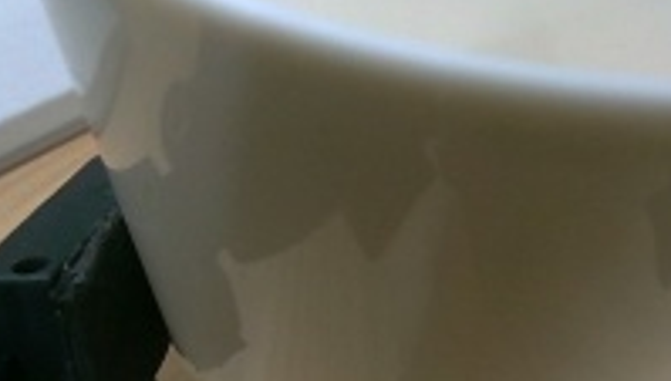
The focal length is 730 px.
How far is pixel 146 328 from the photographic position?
8.9 cm

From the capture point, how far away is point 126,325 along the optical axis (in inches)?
3.31

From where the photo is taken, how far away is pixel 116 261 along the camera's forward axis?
0.082m

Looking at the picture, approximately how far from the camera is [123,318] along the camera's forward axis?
8.4 centimetres

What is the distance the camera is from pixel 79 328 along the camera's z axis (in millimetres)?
75

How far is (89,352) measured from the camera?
76 millimetres
